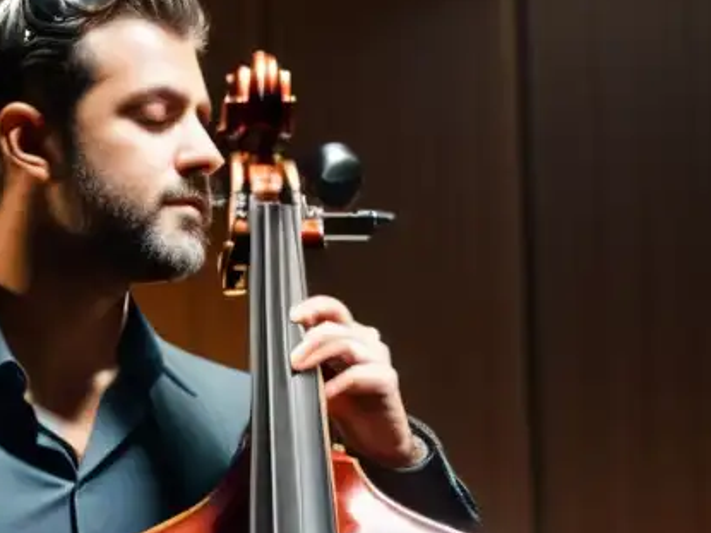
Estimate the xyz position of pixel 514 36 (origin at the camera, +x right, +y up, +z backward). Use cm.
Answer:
(41, 60, -464)

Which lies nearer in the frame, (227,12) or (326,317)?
(326,317)

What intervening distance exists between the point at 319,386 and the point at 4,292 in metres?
0.42

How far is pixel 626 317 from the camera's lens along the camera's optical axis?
4.39 meters

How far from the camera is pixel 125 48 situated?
1.53m

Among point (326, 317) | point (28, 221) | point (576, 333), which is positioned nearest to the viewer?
point (326, 317)

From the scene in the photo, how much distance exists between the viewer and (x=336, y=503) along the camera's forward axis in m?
1.29

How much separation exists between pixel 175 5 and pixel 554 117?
10.0ft

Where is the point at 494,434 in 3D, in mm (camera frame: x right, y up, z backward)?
(346, -419, -4437)

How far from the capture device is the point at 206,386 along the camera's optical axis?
1.63m

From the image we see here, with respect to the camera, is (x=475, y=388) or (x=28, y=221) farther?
(x=475, y=388)

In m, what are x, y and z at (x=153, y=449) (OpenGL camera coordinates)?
(-0.17, -0.16, -1.54)

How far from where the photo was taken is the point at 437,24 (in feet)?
15.3

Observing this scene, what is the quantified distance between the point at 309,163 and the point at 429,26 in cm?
325

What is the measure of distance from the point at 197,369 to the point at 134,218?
226 millimetres

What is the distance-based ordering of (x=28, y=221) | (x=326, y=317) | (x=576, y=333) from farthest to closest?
1. (x=576, y=333)
2. (x=28, y=221)
3. (x=326, y=317)

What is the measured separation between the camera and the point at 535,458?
174 inches

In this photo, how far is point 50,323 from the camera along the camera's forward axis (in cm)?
157

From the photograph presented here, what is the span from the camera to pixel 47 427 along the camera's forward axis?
1.51 meters

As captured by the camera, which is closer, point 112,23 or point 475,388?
point 112,23

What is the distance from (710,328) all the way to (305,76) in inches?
48.4

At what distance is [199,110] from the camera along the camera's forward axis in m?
1.56

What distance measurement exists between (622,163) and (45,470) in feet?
10.4
